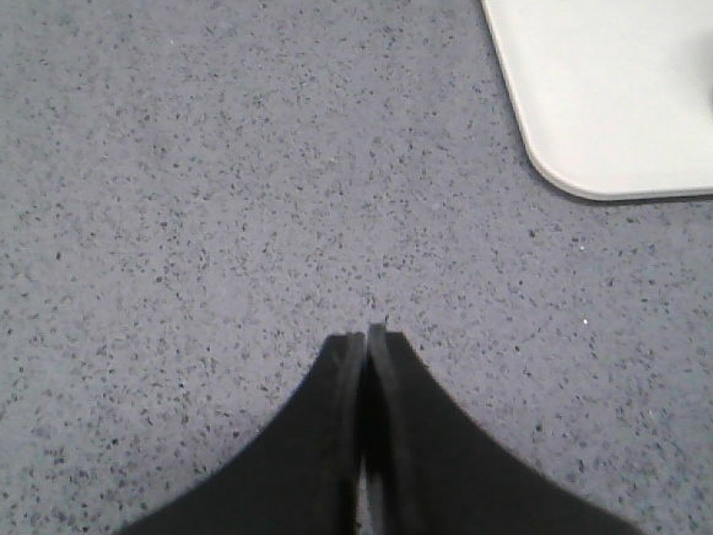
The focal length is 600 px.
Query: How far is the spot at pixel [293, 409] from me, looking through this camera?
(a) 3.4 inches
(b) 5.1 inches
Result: (a) 3.4 inches
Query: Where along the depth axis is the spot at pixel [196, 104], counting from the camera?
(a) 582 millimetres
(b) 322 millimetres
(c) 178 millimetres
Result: (b) 322 millimetres
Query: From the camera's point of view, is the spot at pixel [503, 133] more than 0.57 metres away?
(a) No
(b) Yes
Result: (a) No
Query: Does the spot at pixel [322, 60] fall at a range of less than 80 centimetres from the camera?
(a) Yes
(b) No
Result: (a) Yes
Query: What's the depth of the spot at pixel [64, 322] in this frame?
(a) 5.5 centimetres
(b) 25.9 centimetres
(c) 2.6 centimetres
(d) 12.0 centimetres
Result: (b) 25.9 centimetres
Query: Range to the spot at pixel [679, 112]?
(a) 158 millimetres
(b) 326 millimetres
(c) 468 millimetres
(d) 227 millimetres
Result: (b) 326 millimetres
